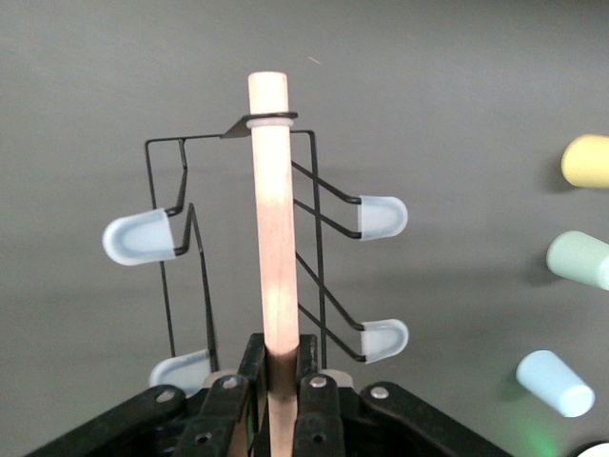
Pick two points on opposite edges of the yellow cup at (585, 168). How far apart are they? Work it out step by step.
Real size ≈ 7.3 cm
Endpoints: (585, 135), (585, 187)
Size in the image = 187 - 135 = 52 px
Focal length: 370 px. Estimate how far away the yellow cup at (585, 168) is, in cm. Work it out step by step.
Depth = focal length × real size / size in the image = 370 × 7.3 / 52 = 51.9 cm
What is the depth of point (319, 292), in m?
0.54
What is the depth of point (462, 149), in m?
0.51
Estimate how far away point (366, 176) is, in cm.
50.6
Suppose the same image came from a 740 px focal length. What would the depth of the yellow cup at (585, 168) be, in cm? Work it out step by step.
Depth = focal length × real size / size in the image = 740 × 7.3 / 52 = 103.9 cm
